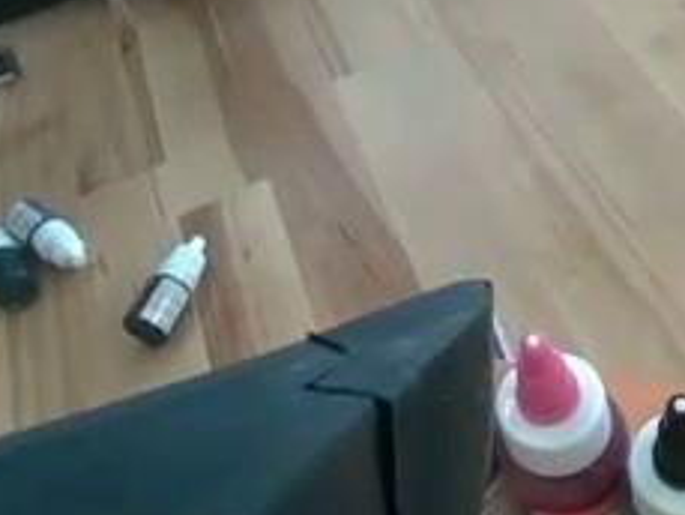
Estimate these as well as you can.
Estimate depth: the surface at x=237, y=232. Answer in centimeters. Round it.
45 cm.
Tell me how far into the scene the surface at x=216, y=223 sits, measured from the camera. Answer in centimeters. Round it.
46 cm.
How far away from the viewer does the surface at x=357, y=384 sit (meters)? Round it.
0.07 m.
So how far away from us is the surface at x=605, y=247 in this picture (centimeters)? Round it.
38 cm.
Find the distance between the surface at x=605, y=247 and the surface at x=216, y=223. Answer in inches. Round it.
7 in.
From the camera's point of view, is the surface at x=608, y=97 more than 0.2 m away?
Yes.
